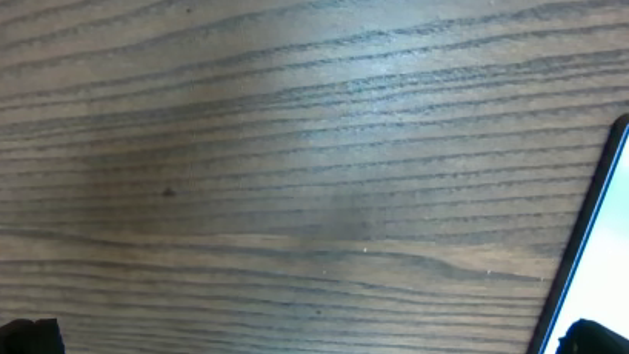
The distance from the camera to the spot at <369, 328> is 8.6 inches.
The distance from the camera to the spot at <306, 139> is 8.0 inches.
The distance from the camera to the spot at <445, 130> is 8.2 inches.
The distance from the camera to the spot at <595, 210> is 8.3 inches.
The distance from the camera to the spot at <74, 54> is 7.5 inches.
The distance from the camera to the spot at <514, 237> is 8.5 inches.
